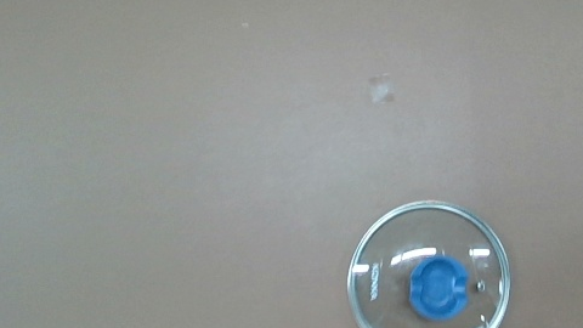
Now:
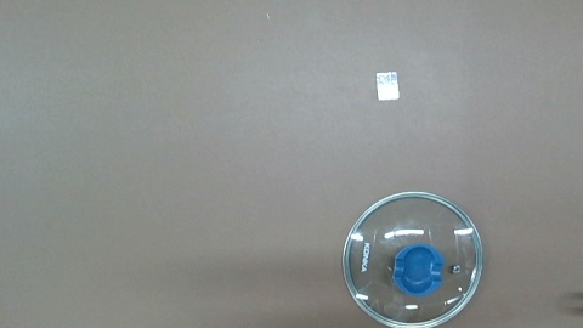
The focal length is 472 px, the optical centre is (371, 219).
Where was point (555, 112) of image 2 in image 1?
[567, 102]
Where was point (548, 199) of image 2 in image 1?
[573, 198]
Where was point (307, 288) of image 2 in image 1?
[310, 326]
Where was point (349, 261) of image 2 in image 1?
[355, 289]
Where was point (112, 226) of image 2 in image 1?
[76, 272]
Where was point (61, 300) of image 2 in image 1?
out of view
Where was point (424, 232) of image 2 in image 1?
[437, 250]
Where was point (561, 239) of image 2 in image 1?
out of view
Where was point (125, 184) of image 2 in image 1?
[92, 221]
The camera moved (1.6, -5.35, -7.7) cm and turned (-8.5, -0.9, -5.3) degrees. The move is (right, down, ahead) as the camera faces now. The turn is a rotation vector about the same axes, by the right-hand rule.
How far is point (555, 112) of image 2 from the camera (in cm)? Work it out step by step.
Same point in image 1: (567, 102)
Lens distortion: small
With the camera's turn undone = (567, 102) rotated by (8.5, 0.9, 5.3) degrees = (599, 44)
Shift in y = 44 - 112 = -68 px
Pixels from centre = 44 - 219 = -175 px
Depth = (focal length * move down - pixels from centre * move ahead) / shift = (472 * (-5.35) - (-175) * (-7.7)) / (-68) = (-2525.2 - 1347.5) / (-68) = -3872.7 / (-68) = 57.0 cm
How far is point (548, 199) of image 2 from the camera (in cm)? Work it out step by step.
Same point in image 1: (573, 198)
Lens distortion: small
With the camera's turn undone = (573, 198) rotated by (8.5, 0.9, 5.3) degrees = (589, 146)
Shift in y = 146 - 199 = -53 px
Pixels from centre = 146 - 219 = -73 px
Depth = (focal length * move down - pixels from centre * move ahead) / shift = (472 * (-5.35) - (-73) * (-7.7)) / (-53) = (-2525.2 - 562.1) / (-53) = -3087.3 / (-53) = 58.3 cm
